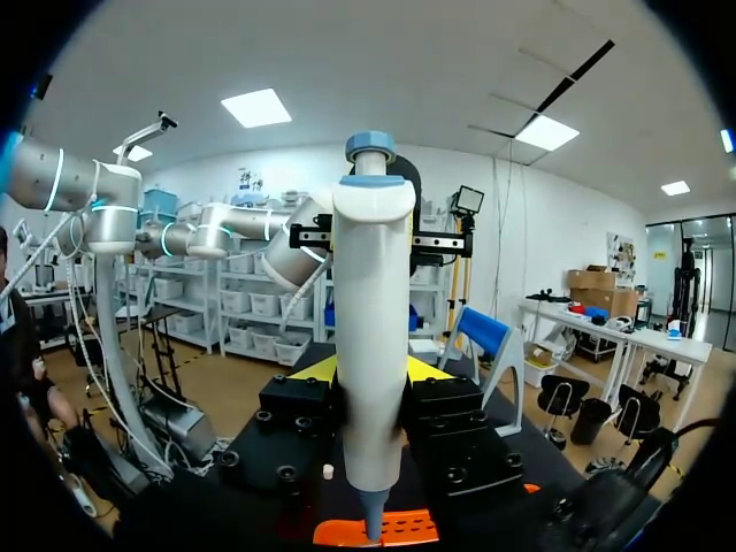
Give me the range from the camera to the spot at pixel <178, 326>. Measure in meters. -> About 2.32 metres.
Of the spot at pixel <444, 198> and the spot at pixel <507, 340>, which one is farther from the camera? -> The spot at pixel <444, 198>.
Can you tell how far the spot at pixel <482, 153> is from the camera, in meters? -> About 2.67 metres.
Is it more than 1.7 metres from the camera to the spot at pixel <204, 184>? True or false? -> True.
Checking: how far is the spot at pixel <179, 185> from my camera right now, in meters? -> About 2.77 metres.
For the log: distance between the spot at pixel <178, 326> and the spot at pixel <179, 185>, in meters? -> About 2.17 metres.
The spot at pixel <520, 165> is how far from the spot at pixel <444, 198>, in meters? -> About 1.35 metres.
